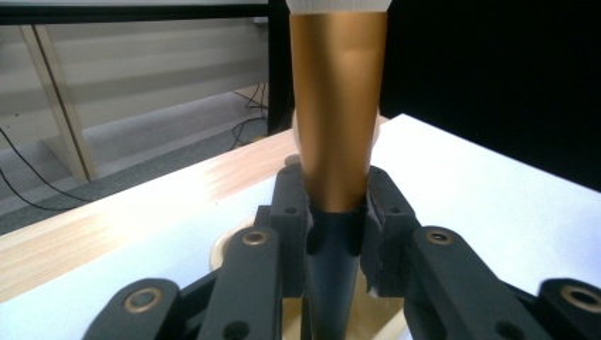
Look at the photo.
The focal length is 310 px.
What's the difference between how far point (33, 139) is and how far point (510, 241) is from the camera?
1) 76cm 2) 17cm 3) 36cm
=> 1
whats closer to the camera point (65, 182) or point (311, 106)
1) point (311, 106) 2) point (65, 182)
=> 1
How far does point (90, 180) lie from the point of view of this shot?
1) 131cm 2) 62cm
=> 1
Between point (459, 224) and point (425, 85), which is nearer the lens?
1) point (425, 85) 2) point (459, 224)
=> 2
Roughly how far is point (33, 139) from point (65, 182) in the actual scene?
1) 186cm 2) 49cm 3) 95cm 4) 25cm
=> 4
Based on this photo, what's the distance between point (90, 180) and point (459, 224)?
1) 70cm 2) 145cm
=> 2
